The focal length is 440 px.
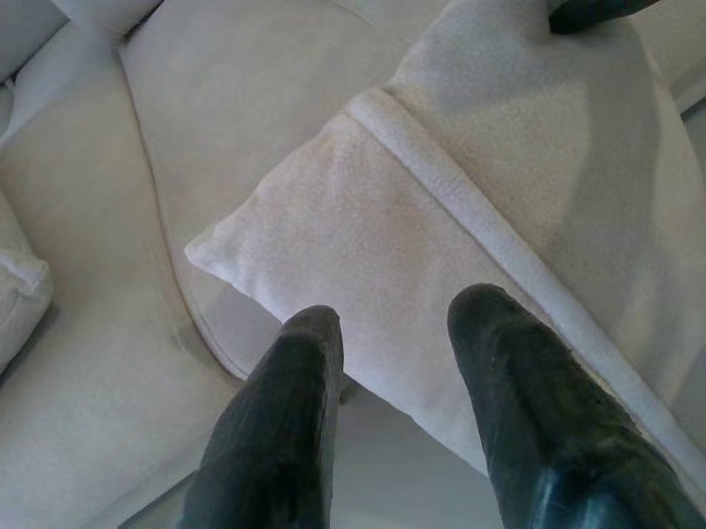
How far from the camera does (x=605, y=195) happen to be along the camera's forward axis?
21.5cm

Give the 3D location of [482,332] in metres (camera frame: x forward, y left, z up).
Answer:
(0.083, -0.025, -0.011)

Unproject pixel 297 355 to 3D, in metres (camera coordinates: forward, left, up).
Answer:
(0.072, 0.009, -0.014)

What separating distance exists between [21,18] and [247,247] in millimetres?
1144

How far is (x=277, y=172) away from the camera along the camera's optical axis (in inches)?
8.96

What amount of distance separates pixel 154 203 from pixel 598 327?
43.4cm

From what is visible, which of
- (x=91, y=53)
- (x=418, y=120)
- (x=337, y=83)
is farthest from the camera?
(x=91, y=53)

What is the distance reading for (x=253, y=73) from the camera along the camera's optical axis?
17.84 inches

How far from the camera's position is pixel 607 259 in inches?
8.61

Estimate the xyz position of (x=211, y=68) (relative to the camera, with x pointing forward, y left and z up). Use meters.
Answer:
(0.508, 0.163, 0.236)

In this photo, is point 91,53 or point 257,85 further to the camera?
point 91,53

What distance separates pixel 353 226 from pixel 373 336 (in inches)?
2.40

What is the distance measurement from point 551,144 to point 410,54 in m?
0.080

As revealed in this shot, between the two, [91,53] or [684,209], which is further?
[91,53]

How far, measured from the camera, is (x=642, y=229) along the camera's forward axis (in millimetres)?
221

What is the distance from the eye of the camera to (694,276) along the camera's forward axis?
0.761 ft

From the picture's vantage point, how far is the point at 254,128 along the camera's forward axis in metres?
0.418

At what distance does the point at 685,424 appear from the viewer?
0.801 ft

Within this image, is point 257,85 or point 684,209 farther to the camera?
point 257,85

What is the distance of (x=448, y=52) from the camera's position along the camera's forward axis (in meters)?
0.203

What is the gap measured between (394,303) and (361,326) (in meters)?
0.022

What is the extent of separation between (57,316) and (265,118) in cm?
28.8

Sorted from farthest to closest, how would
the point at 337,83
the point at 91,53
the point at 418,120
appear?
1. the point at 91,53
2. the point at 337,83
3. the point at 418,120
